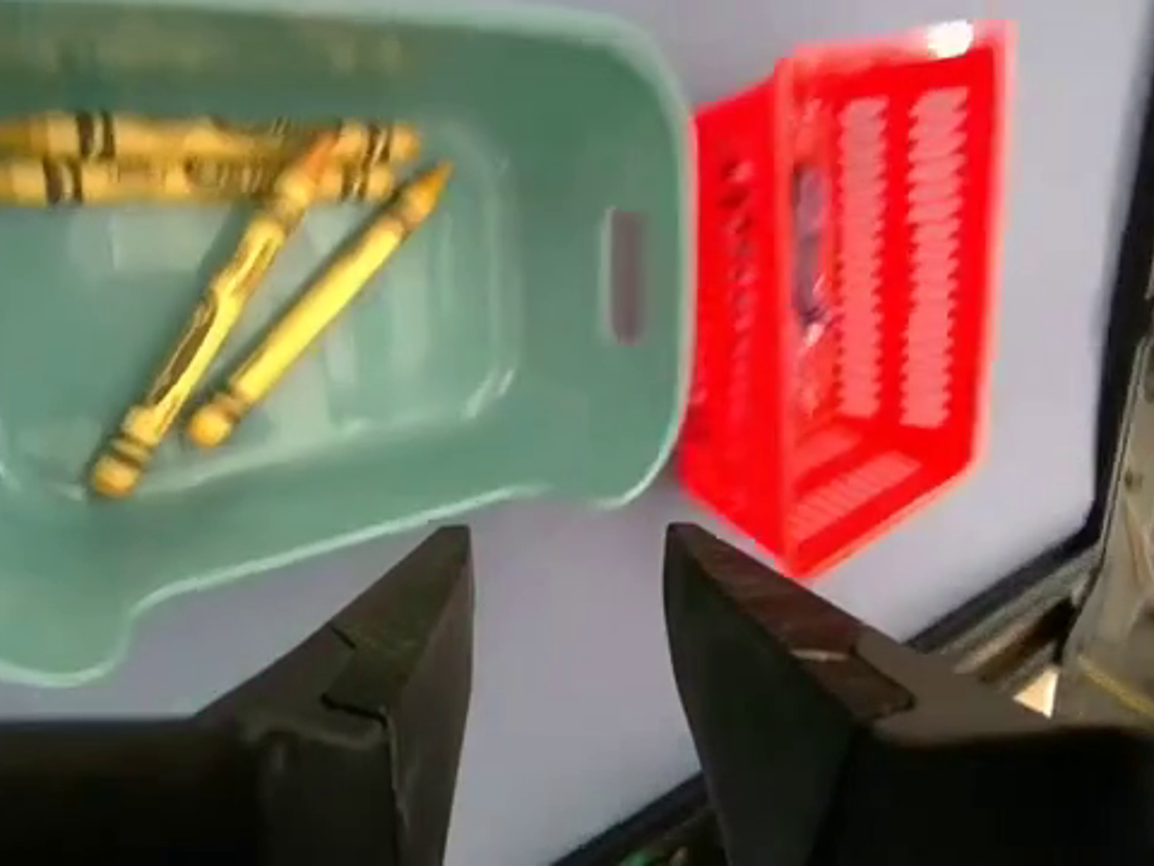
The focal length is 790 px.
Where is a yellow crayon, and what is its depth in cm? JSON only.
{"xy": [342, 280], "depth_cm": 18.8}
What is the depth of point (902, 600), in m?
0.394
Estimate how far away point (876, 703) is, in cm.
6.1
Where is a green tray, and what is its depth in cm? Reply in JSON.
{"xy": [486, 388], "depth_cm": 22.5}
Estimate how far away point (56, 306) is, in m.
0.163
